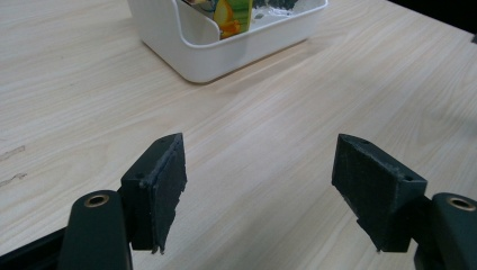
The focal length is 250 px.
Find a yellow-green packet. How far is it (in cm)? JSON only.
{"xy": [234, 14], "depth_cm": 22.6}
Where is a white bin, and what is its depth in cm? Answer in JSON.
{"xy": [208, 53], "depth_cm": 22.7}
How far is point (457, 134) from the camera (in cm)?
25.8
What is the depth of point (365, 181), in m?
0.08
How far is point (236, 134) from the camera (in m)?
0.22
